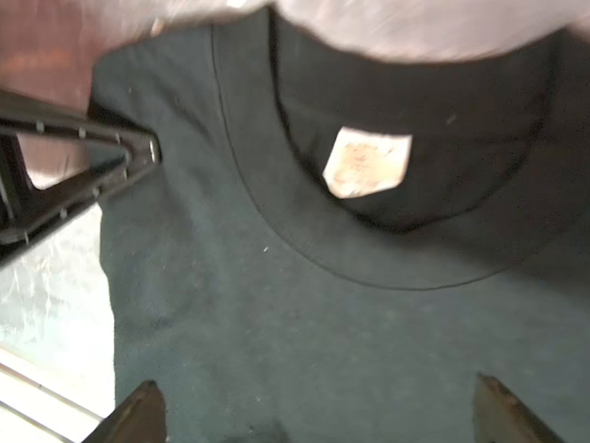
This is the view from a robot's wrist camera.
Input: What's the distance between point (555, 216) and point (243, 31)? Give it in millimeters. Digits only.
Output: 159
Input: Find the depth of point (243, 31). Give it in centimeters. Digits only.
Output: 17.5
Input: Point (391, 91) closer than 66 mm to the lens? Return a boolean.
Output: false
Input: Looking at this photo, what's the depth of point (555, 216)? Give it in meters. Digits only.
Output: 0.147
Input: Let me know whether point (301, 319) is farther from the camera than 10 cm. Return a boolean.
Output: true
